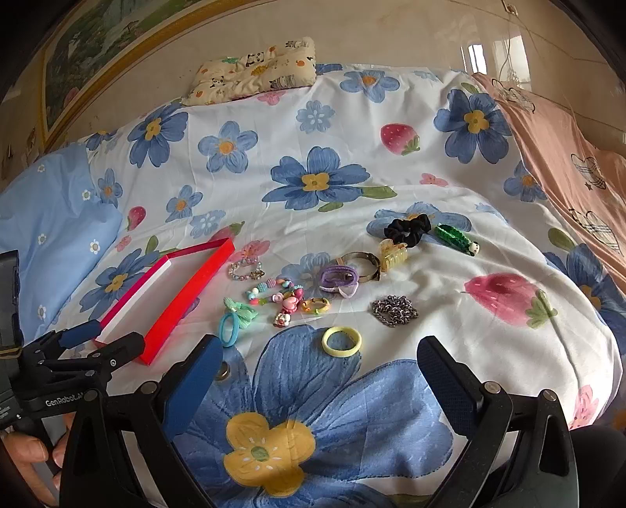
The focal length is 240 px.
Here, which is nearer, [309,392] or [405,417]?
[405,417]

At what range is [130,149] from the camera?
0.581 m

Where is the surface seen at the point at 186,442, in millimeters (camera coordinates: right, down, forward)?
(-112, 151, 142)

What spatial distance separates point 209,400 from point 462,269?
0.320 m

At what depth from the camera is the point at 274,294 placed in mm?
317

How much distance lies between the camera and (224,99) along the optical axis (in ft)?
1.886

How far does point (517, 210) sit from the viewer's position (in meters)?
0.414

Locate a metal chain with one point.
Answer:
(394, 310)

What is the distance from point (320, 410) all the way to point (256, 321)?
14.0cm

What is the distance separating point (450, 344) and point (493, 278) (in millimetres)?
134

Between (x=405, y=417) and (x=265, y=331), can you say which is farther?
(x=265, y=331)

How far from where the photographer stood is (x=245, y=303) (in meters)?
0.308

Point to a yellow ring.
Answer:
(341, 341)

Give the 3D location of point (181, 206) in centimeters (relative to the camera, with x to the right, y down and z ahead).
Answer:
(-42.9, -19.4, 65.6)

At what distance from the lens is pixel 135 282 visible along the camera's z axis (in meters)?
0.445

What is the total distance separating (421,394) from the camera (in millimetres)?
154

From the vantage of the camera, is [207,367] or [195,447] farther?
[195,447]

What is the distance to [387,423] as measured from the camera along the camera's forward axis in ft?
0.471

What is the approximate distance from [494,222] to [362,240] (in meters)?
0.254
